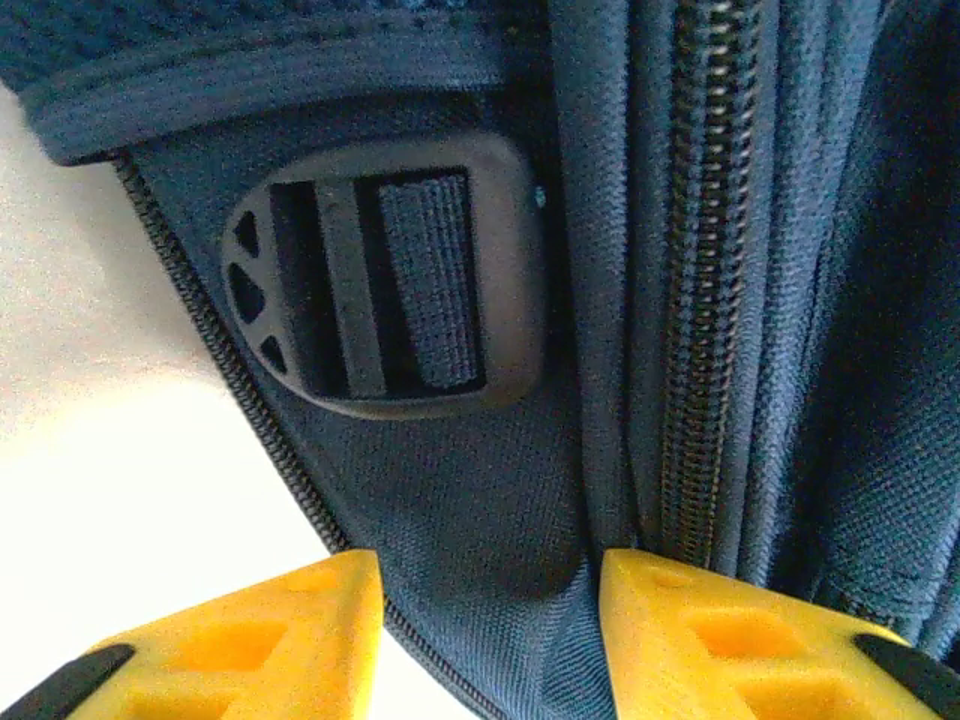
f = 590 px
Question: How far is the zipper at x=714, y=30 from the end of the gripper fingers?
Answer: 79 mm

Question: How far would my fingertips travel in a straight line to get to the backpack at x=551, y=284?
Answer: 48 mm

